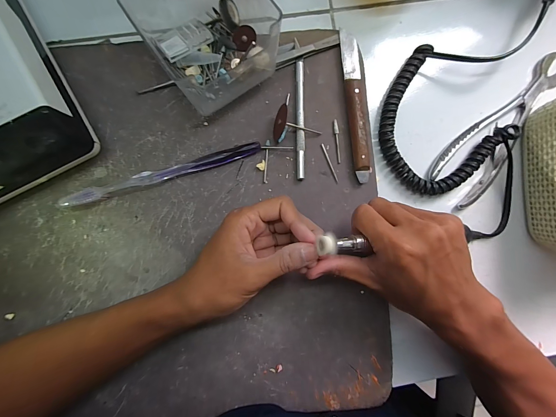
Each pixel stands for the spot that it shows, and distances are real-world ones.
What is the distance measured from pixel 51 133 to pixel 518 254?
453 mm

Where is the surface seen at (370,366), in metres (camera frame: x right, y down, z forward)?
(0.096, 0.165, 0.278)

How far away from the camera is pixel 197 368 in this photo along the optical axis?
266mm

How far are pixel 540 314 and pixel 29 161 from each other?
1.679 feet

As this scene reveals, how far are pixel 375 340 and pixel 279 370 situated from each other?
0.10 m

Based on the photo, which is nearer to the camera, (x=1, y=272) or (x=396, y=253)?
(x=396, y=253)

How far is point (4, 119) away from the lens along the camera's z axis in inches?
7.59

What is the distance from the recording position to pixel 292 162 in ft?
0.89

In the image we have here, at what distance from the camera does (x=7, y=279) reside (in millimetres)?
255

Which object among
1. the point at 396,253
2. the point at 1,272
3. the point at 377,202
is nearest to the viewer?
the point at 396,253

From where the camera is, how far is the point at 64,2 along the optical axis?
0.27 metres

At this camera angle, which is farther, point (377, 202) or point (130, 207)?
point (130, 207)

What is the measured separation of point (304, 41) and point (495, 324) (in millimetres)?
308

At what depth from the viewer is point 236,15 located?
24.9cm

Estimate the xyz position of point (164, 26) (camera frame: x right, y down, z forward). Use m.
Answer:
(-0.102, -0.164, 0.241)

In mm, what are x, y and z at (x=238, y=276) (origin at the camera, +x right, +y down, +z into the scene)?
(-30, 51, 202)

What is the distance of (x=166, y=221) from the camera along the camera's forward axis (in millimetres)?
264

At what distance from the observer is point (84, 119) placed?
0.24 metres

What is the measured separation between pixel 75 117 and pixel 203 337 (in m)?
0.23

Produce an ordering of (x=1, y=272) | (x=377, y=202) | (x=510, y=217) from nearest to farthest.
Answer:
(x=377, y=202), (x=1, y=272), (x=510, y=217)

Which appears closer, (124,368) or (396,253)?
(396,253)

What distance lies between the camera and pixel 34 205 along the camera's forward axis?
0.26m

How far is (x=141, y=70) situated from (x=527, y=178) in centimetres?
40.4
